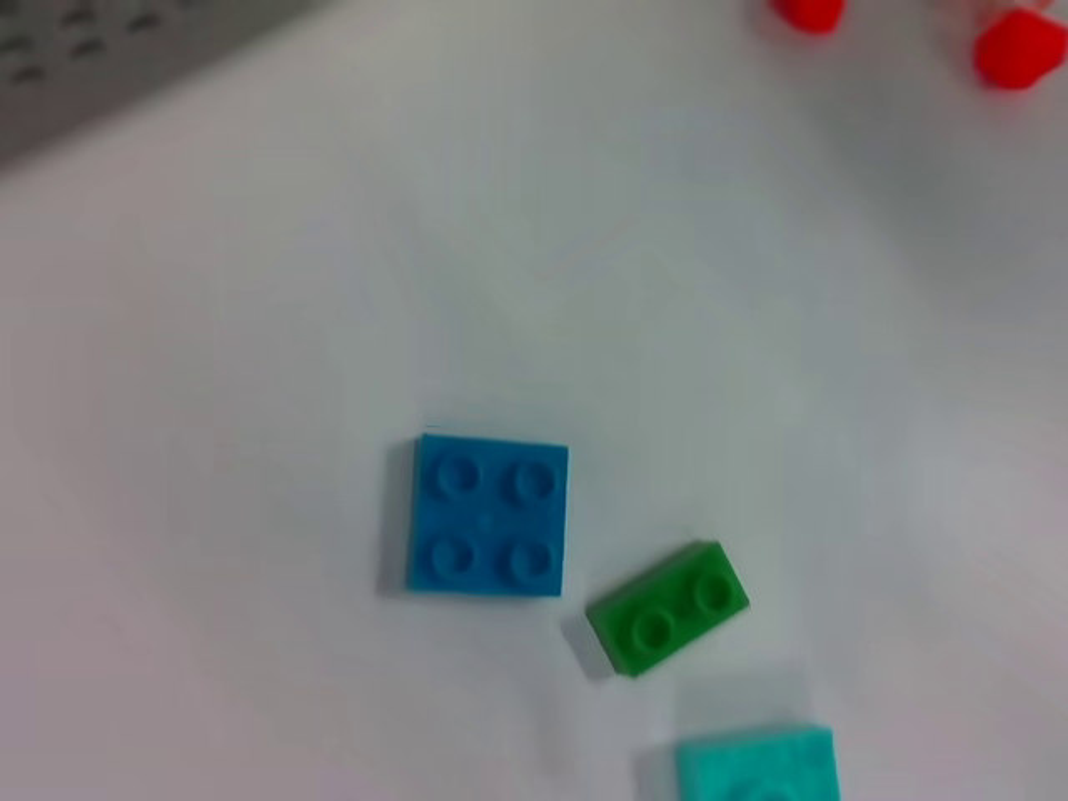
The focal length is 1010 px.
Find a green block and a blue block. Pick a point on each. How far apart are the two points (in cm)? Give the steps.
Green block: at (668, 608), depth ≈ 21.2 cm
Blue block: at (488, 513), depth ≈ 20.6 cm
Difference in the image plane ≈ 4.3 cm
Depth difference = 21.2 − 20.6 = 0.6 cm
Straight-line distance = √(difference in the image plane² + depth difference²) = √(4.3² + 0.6²) = 4.3 cm
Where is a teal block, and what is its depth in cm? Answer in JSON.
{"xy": [756, 766], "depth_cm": 21.8}
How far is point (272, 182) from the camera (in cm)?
20.9
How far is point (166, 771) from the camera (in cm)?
19.2
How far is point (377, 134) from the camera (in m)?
0.217
